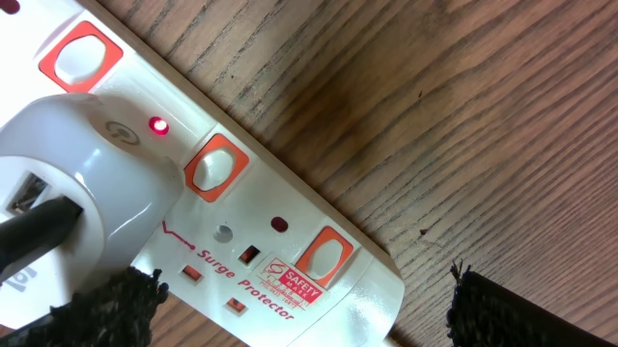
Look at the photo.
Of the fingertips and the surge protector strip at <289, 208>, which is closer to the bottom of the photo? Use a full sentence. The fingertips are nearer the bottom of the photo than the surge protector strip at <289, 208>.
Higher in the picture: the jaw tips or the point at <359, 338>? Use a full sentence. In the picture, the jaw tips appear higher than the point at <359, 338>.
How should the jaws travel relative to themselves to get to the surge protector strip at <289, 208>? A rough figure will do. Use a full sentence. Expressed in the hand's own frame, the displacement to the surge protector strip at <289, 208> is 6 mm to the left, 10 mm up and 30 mm forward.
